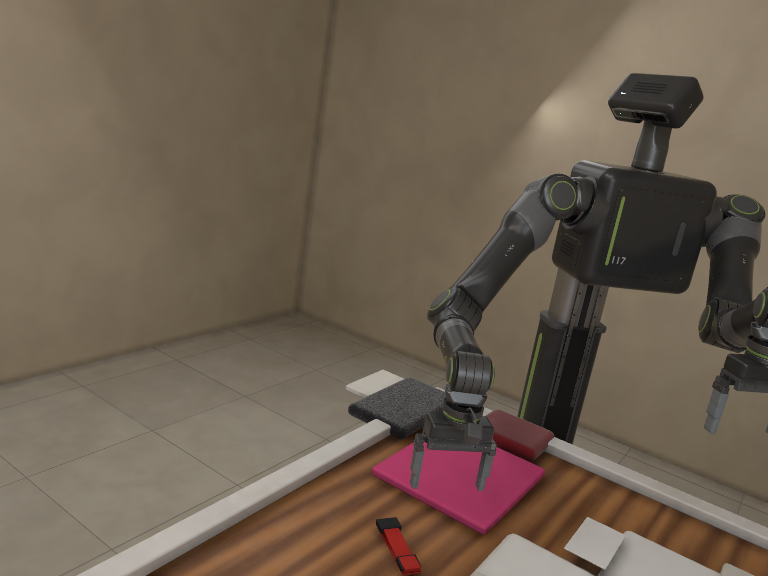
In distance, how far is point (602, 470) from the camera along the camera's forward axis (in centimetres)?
137.0

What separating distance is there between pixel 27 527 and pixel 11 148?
4.741ft

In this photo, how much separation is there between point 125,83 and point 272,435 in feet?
5.468

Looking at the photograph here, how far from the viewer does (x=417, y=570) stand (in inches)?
39.49

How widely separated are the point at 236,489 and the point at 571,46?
2420mm

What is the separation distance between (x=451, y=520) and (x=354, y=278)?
9.367 feet

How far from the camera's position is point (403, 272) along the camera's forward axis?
3.736 meters

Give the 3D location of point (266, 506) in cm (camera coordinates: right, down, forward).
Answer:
(-20.1, 37.4, 110.8)

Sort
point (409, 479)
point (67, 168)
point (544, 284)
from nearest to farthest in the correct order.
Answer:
point (409, 479) < point (67, 168) < point (544, 284)

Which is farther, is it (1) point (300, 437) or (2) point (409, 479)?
(1) point (300, 437)

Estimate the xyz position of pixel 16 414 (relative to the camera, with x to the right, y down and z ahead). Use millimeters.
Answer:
(-1464, 504, 2577)

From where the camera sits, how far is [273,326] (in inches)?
155.05

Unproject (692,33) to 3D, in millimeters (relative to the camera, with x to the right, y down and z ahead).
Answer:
(1297, -1070, 2719)

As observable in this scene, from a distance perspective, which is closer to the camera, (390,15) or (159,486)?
(159,486)

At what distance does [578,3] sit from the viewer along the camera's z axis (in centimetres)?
296.6

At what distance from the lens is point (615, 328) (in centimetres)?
308.1

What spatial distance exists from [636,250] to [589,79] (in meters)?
1.804

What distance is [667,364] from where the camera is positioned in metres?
2.968

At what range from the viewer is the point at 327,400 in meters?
3.107

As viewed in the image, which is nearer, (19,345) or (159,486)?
(159,486)

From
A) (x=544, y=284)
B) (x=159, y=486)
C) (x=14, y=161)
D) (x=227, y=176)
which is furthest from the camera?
(x=227, y=176)

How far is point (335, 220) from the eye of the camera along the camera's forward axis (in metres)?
3.971

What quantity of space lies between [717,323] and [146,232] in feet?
8.706
